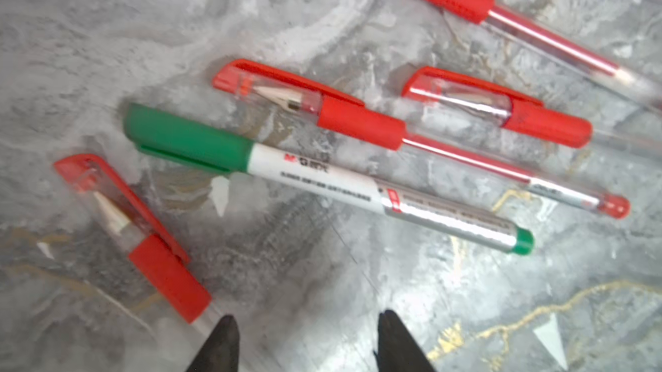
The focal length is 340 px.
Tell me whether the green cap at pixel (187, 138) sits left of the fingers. yes
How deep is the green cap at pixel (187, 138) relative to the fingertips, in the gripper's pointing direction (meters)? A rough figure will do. 0.04
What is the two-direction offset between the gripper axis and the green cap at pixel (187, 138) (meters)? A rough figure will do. 0.04 left, 0.04 up
